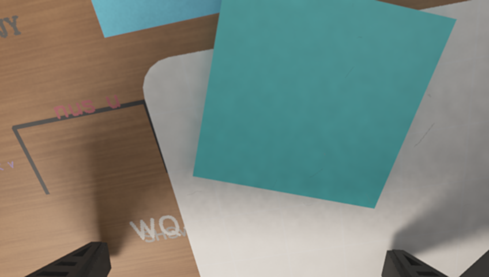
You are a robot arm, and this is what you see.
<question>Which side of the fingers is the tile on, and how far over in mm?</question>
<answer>Right: 22 mm.</answer>
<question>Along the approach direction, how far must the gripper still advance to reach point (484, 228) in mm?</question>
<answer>6 mm.</answer>
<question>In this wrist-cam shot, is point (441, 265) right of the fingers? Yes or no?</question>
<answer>Yes.</answer>
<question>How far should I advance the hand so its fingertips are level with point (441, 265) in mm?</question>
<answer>6 mm.</answer>
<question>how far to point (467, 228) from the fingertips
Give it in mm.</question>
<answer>89 mm.</answer>
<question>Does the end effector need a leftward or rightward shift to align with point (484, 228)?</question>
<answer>Right.</answer>
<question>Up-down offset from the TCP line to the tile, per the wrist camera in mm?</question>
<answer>Up: 68 mm.</answer>
